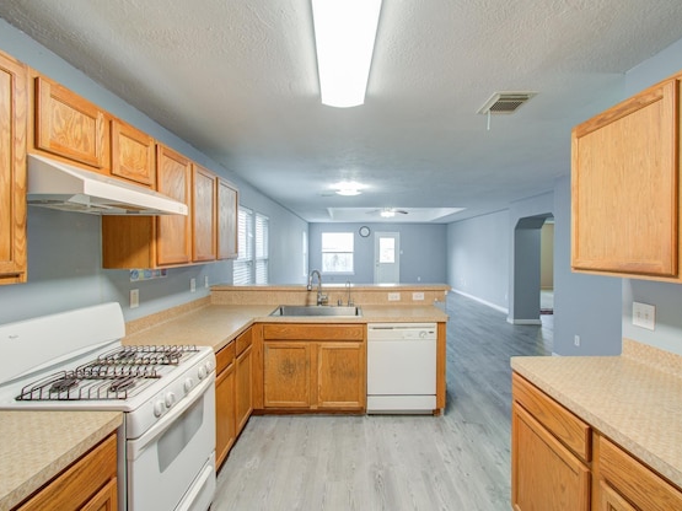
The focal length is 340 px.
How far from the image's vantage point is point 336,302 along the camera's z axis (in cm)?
348

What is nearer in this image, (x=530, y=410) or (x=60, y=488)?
(x=60, y=488)

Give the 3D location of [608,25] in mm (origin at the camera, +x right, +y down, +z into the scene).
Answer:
(1126, -968, 1423)

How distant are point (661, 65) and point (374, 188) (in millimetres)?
3679

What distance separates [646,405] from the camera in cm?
125

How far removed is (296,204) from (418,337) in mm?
4694

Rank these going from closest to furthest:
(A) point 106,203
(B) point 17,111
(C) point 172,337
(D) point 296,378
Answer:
(B) point 17,111, (A) point 106,203, (C) point 172,337, (D) point 296,378

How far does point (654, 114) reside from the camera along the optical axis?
4.30 feet

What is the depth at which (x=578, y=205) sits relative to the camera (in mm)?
1734

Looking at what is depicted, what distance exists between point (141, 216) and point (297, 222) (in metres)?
7.14

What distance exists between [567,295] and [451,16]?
13.6 feet

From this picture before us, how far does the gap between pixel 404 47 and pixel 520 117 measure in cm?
129

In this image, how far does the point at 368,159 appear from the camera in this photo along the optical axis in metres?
3.47

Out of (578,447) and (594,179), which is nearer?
(578,447)

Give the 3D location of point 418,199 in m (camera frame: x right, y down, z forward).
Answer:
(1.43, -1.03, 6.29)

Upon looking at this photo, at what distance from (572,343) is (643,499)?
383 cm

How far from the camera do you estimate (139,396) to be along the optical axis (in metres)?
1.32

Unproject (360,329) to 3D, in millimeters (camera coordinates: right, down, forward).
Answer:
(169, 632, 2906)

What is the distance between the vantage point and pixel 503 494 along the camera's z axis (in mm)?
2032

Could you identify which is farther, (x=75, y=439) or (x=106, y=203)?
(x=106, y=203)

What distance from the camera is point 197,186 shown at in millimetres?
2534

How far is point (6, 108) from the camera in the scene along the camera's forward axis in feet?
3.83

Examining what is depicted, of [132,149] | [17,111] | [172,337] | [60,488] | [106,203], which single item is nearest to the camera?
[60,488]
